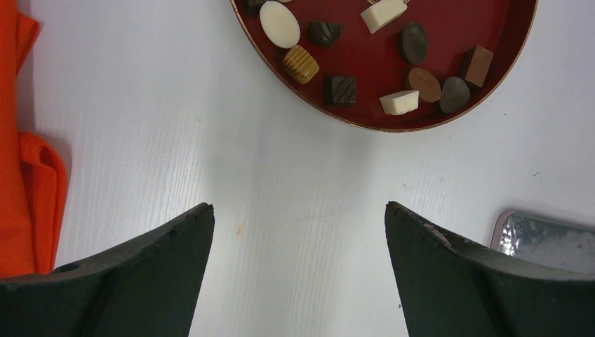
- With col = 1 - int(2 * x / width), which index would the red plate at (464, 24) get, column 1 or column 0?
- column 0
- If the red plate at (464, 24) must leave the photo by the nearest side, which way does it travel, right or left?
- right
